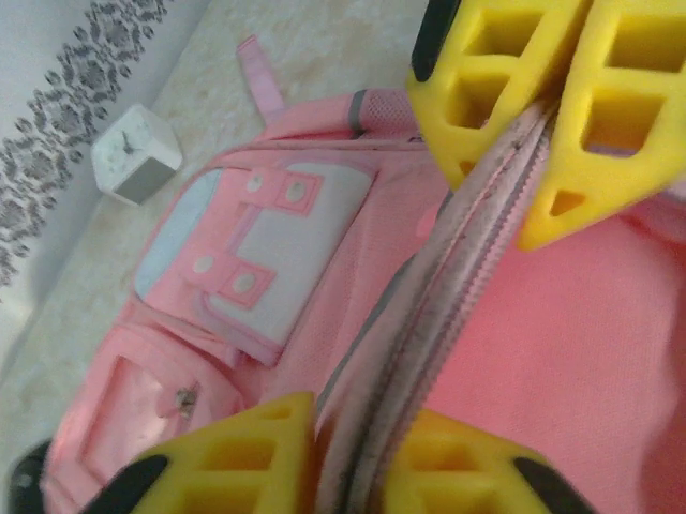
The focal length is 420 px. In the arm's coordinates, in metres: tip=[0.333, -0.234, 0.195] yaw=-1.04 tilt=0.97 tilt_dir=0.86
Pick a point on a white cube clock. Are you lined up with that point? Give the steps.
White cube clock: pixel (136, 155)
Spot straight below the gripper: (419, 432)
Gap right in the image ~ -0.289 m
Gap up in the image ~ 0.270 m
Image right, in the arm's axes = (cos(yaw), sin(yaw)) = (cos(-1.04), sin(-1.04)) = (0.506, -0.862)
Image up, in the arm's axes = (-sin(yaw), cos(yaw)) = (0.862, 0.506)
Move = gap right * image right + gap up * image up = -0.289 * (0.506, -0.862) + 0.270 * (0.862, 0.506) = (0.087, 0.386) m
New position = tip + move = (0.333, -0.234) + (0.087, 0.386) = (0.420, 0.152) m
Distance to move = sqrt(0.087**2 + 0.386**2) = 0.396 m
Lined up (within 0.02 m)? 0.396 >= 0.02, so no
